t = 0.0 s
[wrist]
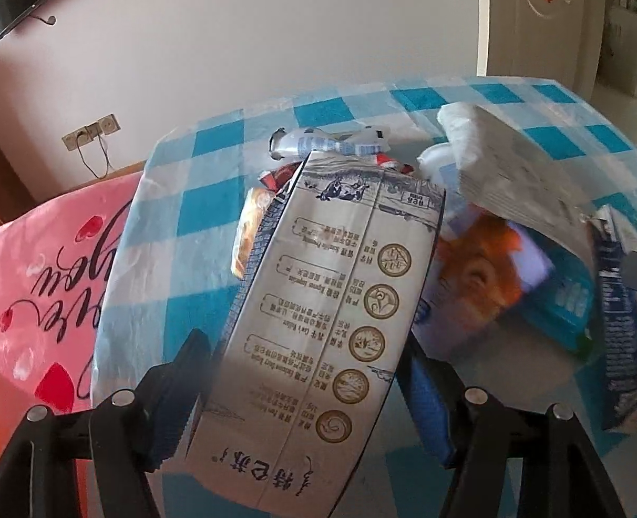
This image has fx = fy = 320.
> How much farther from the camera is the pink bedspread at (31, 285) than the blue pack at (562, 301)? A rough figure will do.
About 0.23 m
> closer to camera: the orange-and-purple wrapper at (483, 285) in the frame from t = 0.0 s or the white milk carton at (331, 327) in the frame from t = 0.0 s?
The white milk carton
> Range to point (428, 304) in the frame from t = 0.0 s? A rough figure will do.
About 0.14 m
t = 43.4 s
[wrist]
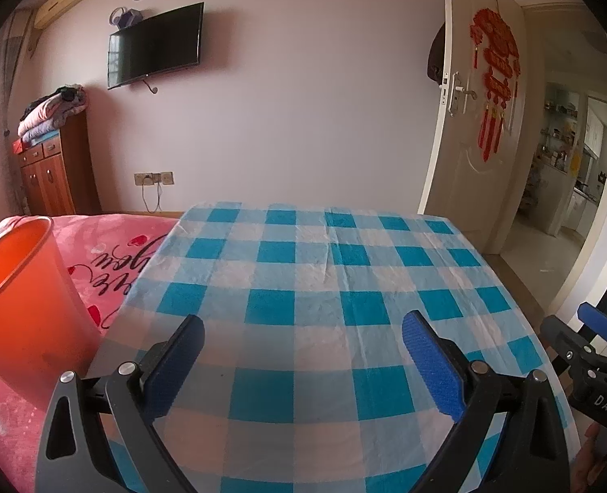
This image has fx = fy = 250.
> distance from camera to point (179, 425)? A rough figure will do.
About 0.15 m
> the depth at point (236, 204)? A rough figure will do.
About 0.50 m
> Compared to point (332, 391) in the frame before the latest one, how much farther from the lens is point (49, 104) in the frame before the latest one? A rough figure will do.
About 0.90 m
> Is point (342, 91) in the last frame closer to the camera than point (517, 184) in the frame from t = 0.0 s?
No
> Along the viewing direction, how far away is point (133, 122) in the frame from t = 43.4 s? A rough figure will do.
About 1.22 m
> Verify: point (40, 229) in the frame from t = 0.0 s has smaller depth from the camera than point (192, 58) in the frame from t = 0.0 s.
Yes
